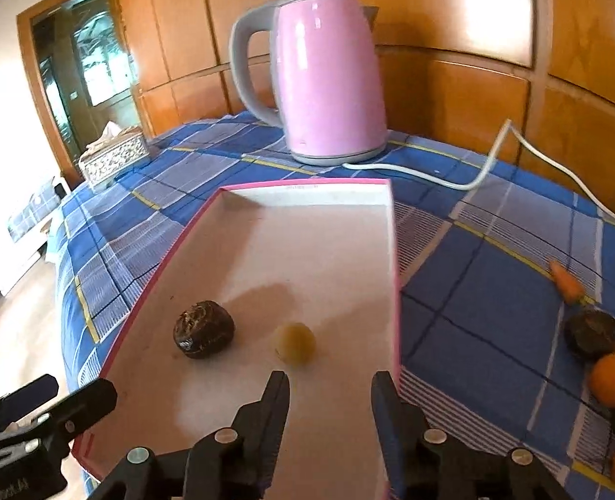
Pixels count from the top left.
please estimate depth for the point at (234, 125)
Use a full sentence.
The depth of the point at (234, 125) is 26.6in.

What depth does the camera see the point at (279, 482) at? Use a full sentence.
The distance from the camera to the point at (279, 482) comes out to 4.7in.

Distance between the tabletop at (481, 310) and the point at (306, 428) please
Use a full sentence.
A string stretched from the tabletop at (481, 310) to the point at (306, 428) would measure 5.9in.

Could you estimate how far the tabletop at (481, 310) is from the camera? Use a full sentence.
Measured from the camera, the tabletop at (481, 310) is 7.5in away.

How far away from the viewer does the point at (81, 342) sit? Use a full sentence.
The distance between the lens and the point at (81, 342) is 8.9in.

